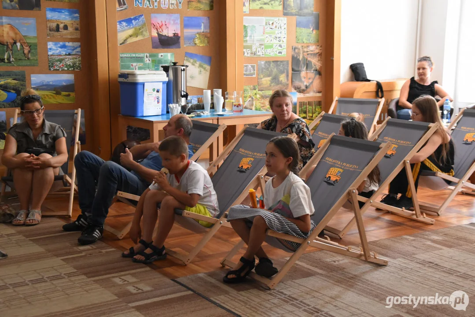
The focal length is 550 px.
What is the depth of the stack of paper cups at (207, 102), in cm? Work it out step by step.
Edges: (207, 89), (207, 112)
Real span ≈ 26.7 cm
Span in the image = 112 − 89 = 23 px
Distance = focal length × real span / span in the image = 550 × 26.7 / 23 = 638.5 cm
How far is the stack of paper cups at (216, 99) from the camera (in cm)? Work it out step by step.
Edges: (218, 88), (218, 112)
Real span ≈ 27.0 cm
Span in the image = 112 − 88 = 24 px
Distance = focal length × real span / span in the image = 550 × 27.0 / 24 = 618.8 cm
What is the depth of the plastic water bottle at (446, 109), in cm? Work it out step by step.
Edges: (447, 98), (446, 123)
Real span ≈ 32.6 cm
Span in the image = √((447 − 446)² + (123 − 98)²) = 25 px
Distance = focal length × real span / span in the image = 550 × 32.6 / 25 = 717.2 cm
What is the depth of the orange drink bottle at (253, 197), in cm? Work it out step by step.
Edges: (251, 188), (254, 208)
Real span ≈ 12.9 cm
Span in the image = √((254 − 251)² + (208 − 188)²) = 20 px
Distance = focal length × real span / span in the image = 550 × 12.9 / 20 = 354.8 cm
